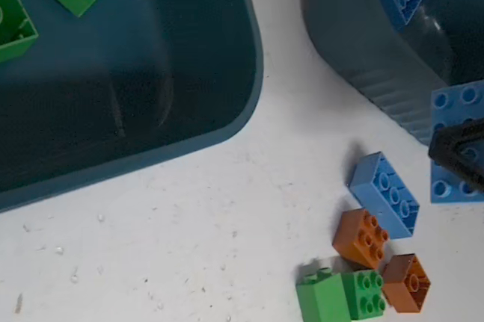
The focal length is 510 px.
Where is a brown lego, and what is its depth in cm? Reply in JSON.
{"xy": [405, 278], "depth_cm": 39.6}
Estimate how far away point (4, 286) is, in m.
0.222
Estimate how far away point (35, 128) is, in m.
0.237
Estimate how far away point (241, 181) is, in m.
0.324
